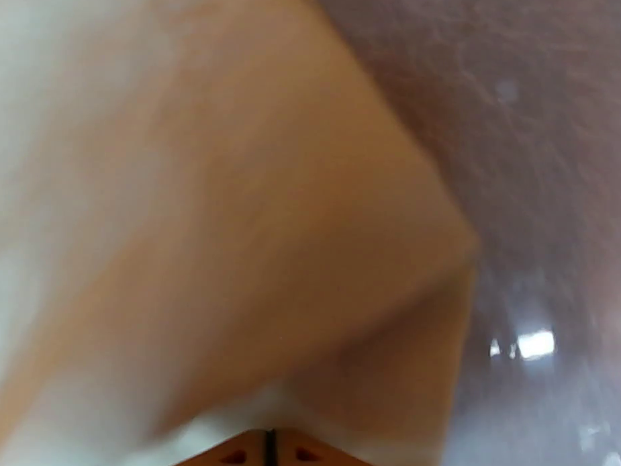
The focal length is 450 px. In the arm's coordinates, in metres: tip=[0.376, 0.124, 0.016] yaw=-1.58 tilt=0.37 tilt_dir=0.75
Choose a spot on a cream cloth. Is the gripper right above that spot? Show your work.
Cream cloth: at (125, 201)
Going straight down, the gripper lands at: (270, 426)
Gap right in the image: about -0.032 m
Gap up in the image: about 0.049 m
Image right, in the arm's axes = (cos(yaw), sin(yaw)) = (cos(-1.58), sin(-1.58)) = (-0.009, -1.000)
Image up, in the arm's axes = (-sin(yaw), cos(yaw)) = (1.000, -0.009)
Move = gap right * image right + gap up * image up = -0.032 * (-0.009, -1.000) + 0.049 * (1.000, -0.009) = (0.049, 0.032) m
Goal = tip + move = (0.376, 0.124) + (0.049, 0.032) = (0.425, 0.156) m
Distance to move = sqrt(0.049^2 + 0.032^2) = 0.059 m
Lined up (within 0.02 m)? 0.059 >= 0.02, so no
